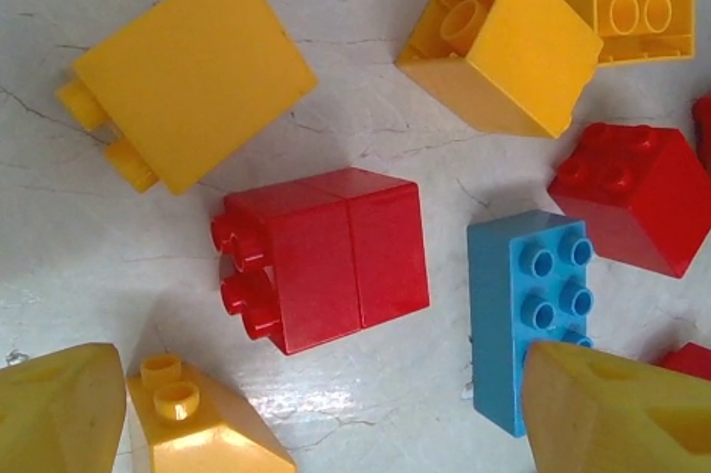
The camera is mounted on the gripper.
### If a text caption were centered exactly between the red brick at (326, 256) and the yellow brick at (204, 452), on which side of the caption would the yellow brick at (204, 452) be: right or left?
left

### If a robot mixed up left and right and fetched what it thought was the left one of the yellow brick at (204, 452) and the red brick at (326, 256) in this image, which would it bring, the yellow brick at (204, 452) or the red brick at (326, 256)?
the red brick

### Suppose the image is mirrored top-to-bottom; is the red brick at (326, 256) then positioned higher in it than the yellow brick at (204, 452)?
no

